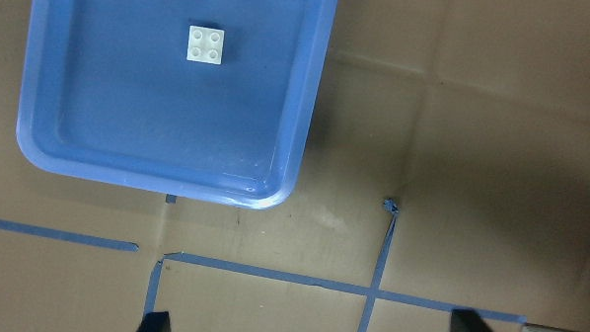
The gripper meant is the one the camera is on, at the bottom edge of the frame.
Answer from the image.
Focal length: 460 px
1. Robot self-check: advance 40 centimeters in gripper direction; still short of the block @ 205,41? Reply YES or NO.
NO.
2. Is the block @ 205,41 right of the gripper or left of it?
Left.
